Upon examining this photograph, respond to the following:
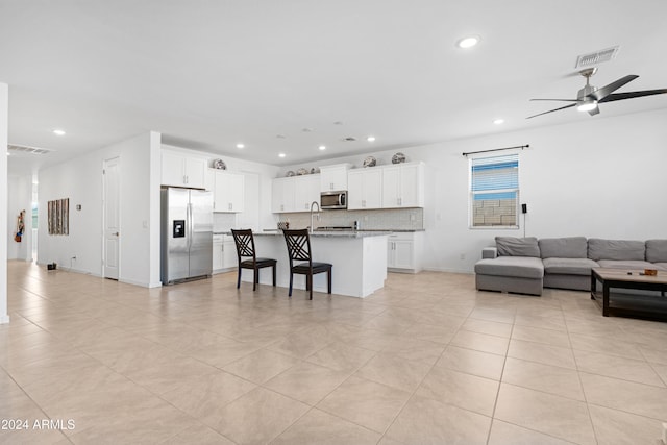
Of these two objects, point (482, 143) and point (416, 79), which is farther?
point (482, 143)

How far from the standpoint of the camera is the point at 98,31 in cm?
252

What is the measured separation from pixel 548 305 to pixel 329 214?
5077mm

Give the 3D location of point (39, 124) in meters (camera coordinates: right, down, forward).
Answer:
(-4.60, -1.53, 4.77)

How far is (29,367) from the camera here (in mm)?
2238

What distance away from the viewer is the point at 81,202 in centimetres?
689

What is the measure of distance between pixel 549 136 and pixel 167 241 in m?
7.05

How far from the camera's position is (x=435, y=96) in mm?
4004

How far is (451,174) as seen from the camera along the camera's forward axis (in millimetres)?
6391

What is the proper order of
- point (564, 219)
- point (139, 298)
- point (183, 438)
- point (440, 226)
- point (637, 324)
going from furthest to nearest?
point (440, 226) > point (564, 219) > point (139, 298) > point (637, 324) > point (183, 438)

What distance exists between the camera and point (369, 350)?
2.50 meters

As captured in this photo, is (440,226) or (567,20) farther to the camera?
(440,226)

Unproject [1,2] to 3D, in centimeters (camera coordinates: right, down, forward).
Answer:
(-237, -157, 218)

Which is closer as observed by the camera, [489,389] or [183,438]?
[183,438]

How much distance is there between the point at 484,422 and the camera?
159 centimetres

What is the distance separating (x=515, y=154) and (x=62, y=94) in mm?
7050

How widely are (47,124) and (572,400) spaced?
709 centimetres

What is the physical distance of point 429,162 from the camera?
261 inches

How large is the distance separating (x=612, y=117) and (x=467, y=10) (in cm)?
447

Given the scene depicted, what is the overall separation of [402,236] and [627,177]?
376 cm

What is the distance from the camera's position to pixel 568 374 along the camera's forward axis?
6.88 ft

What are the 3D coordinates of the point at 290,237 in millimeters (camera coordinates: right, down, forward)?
(-611, 206, 4312)

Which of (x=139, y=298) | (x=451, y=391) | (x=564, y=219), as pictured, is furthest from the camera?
(x=564, y=219)
